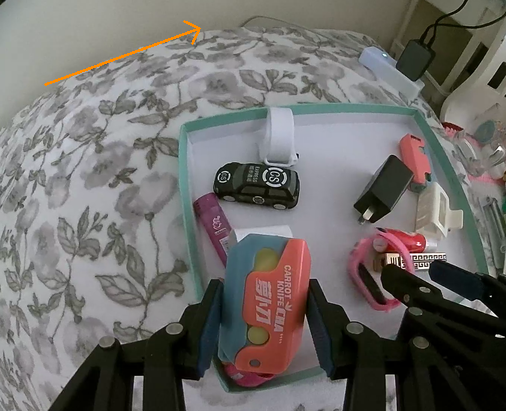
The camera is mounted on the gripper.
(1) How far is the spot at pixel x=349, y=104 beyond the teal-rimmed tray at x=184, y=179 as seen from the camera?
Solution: Looks like 35 mm.
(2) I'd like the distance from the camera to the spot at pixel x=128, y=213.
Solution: About 202 mm.
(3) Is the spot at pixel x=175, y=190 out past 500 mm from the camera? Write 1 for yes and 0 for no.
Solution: 0
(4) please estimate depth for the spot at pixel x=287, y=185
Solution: That's 178 mm.
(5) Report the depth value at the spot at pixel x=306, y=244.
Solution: 105 mm.
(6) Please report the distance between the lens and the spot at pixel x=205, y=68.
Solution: Maybe 285 mm.
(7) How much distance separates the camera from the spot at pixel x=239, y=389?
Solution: That's 118 mm.
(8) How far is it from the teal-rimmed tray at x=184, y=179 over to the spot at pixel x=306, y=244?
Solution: Just about 121 mm.
